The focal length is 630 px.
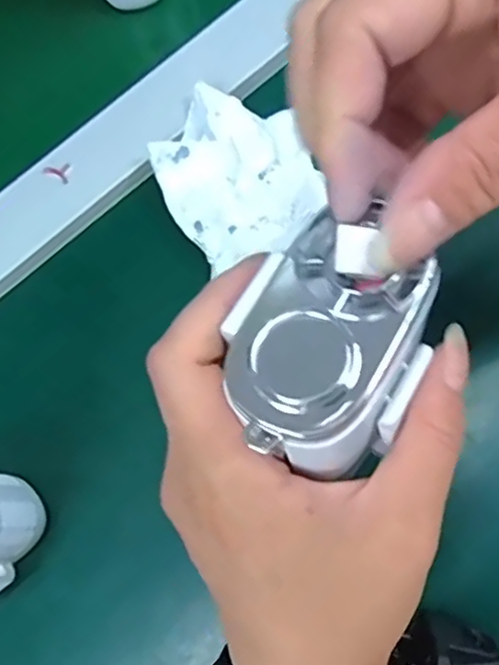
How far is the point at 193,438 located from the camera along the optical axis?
168 mm

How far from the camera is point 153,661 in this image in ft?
0.880

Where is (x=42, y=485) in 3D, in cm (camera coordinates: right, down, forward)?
(-9.1, 7.1, 30.0)

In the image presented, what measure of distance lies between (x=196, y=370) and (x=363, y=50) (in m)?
0.087

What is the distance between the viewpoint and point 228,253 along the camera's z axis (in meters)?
0.295

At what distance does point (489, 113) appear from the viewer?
135 millimetres

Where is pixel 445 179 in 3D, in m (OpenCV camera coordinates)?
(0.045, -0.035, 0.139)

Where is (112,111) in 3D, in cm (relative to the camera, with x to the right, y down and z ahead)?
(-6.8, -11.3, 34.6)

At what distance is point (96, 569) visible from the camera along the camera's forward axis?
288mm

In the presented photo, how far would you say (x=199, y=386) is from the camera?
0.550ft

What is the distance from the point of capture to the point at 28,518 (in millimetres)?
279

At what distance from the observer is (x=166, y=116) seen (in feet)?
1.113

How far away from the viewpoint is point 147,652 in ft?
0.884

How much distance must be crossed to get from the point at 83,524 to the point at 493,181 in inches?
9.42

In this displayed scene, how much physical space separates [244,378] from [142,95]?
24.3cm
